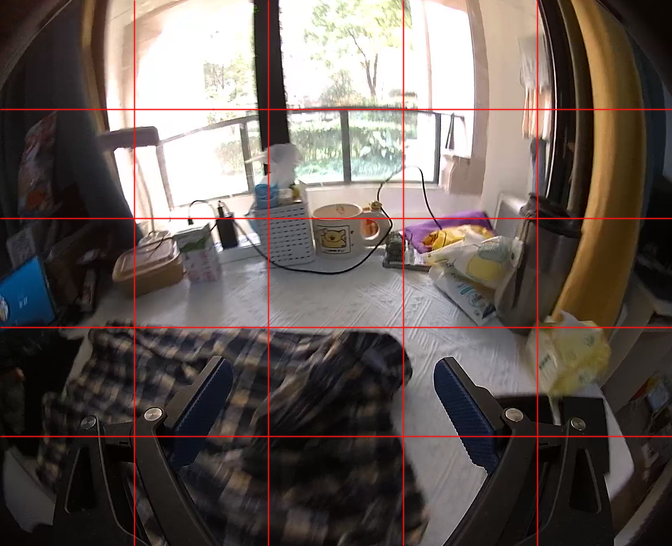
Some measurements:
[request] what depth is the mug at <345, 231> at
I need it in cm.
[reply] roughly 45.5cm
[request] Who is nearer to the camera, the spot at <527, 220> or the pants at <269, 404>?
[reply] the pants at <269, 404>
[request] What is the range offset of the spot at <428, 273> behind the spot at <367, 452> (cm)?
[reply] roughly 27.1cm
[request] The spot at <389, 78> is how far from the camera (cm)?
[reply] roughly 155.8cm
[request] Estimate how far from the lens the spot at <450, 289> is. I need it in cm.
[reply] roughly 34.9cm
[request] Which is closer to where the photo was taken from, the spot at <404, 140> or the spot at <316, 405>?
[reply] the spot at <316, 405>
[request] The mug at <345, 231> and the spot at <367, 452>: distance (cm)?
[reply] roughly 36.5cm
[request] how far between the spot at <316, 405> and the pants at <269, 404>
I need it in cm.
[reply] roughly 3.9cm
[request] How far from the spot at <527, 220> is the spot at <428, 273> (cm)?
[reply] roughly 20.8cm
